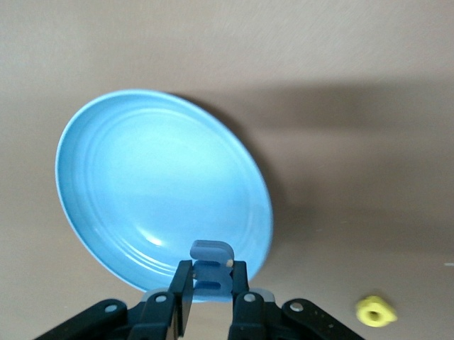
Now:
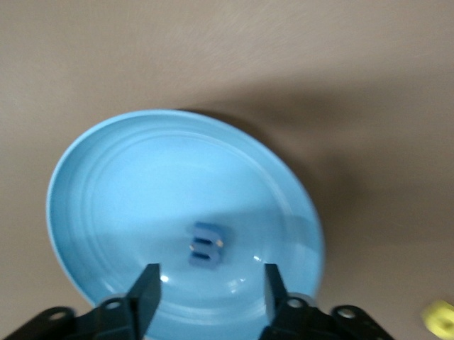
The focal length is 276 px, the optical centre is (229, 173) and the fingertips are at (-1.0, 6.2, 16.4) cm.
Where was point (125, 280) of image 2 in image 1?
[113, 231]
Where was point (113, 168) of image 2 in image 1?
[115, 134]
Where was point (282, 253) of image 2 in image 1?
[241, 235]
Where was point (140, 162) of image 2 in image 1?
[137, 132]
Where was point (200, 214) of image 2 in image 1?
[180, 183]
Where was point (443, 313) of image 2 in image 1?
[374, 306]
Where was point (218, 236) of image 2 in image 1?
[193, 206]
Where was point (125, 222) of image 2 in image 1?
[119, 181]
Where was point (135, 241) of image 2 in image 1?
[126, 199]
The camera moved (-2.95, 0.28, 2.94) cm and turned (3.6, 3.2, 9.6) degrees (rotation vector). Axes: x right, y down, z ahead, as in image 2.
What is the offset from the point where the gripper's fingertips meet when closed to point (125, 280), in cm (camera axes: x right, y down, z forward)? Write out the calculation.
In image 1: (113, 231)
Lens distortion: small
With the camera's turn undone = (113, 231) rotated by (-3.6, -3.2, -9.6) degrees = (106, 272)
Disparity in x = 106 - 125 = -19 px
Pixels from centre = 106 - 229 = -123 px
Depth = (focal length × move right - pixels from centre × move ahead) / disparity = (276 × (-2.95) - (-123) × 2.94) / (-19) = (-814.2 - (-361.62)) / (-19) = -452.58 / (-19) = 23.8 cm
Right of the camera ≈ -9.1 cm
Down from the camera ≈ 9.3 cm
Offset = (right, down, depth) - fingertips = (-9.1, 9.3, 23.8) - (-1.0, 6.2, 16.4) = (-8.1, 3.1, 7.4) cm
Would the fingertips close on that exact spot? no
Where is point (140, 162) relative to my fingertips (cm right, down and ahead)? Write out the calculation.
In image 1: (137, 132)
Lens distortion: small
With the camera's turn undone = (137, 132) rotated by (-3.6, -3.2, -9.6) degrees = (116, 166)
Disparity in x = 116 - 140 = -24 px
Pixels from centre = 116 - 229 = -113 px
Depth = (focal length × move right - pixels from centre × move ahead) / disparity = (276 × (-2.95) - (-113) × 2.94) / (-24) = (-814.2 - (-332.22)) / (-24) = -481.98 / (-24) = 20.1 cm
Right of the camera = (x - centre x) × depth / focal length = (140 - 229) × 20.1 / 276 = -6.5 cm
Down from the camera = (y - centre y) × depth / focal length = (162 - 173) × 20.1 / 276 = -0.8 cm
Offset = (right, down, depth) - fingertips = (-6.5, -0.8, 20.1) - (-1.0, 6.2, 16.4) = (-5.5, -7.0, 3.7) cm
Would the fingertips close on that exact spot? no
